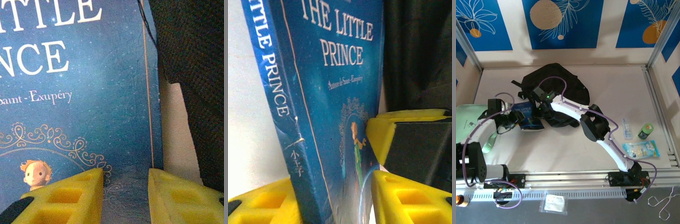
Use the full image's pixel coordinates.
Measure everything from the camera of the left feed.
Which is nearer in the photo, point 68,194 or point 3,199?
point 68,194

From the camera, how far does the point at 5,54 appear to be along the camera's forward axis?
8.7cm

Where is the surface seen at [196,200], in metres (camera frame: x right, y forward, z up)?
(0.032, 0.067, -0.034)

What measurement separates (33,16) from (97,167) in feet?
0.247

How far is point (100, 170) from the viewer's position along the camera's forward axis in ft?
0.290

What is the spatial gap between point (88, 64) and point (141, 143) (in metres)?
0.044

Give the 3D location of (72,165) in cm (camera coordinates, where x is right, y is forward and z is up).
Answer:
(-1.9, 9.3, -2.7)

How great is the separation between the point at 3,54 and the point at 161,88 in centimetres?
7.5

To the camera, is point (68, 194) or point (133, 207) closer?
point (68, 194)

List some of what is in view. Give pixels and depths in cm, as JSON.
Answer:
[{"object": "cover", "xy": [59, 93], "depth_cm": 8.7}]

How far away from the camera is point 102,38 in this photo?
0.264 feet

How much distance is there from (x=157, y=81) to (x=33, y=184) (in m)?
0.081

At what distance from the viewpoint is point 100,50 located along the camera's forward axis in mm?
82

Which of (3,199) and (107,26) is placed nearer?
(107,26)

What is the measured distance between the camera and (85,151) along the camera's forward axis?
91 millimetres

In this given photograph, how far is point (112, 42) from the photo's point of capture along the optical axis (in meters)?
0.080

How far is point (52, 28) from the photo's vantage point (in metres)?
0.082

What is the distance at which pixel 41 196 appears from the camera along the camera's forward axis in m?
0.066
